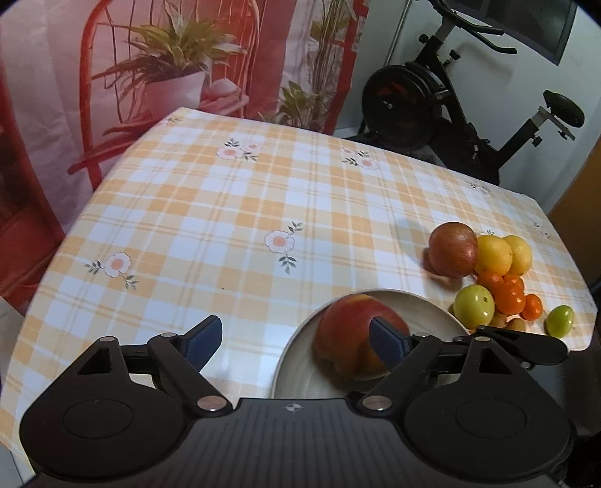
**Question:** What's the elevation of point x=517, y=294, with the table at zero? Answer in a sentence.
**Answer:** Measured up from the table, point x=517, y=294 is at 5.1 centimeters.

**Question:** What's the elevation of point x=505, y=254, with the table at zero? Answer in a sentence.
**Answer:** Measured up from the table, point x=505, y=254 is at 5.0 centimeters.

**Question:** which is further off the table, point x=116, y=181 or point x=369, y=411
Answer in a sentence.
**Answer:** The one that's higher is point x=369, y=411.

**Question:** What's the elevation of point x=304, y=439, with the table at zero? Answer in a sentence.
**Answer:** Measured up from the table, point x=304, y=439 is at 15.6 centimeters.

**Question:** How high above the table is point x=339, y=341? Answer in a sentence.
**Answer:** Point x=339, y=341 is 5.1 centimeters above the table.

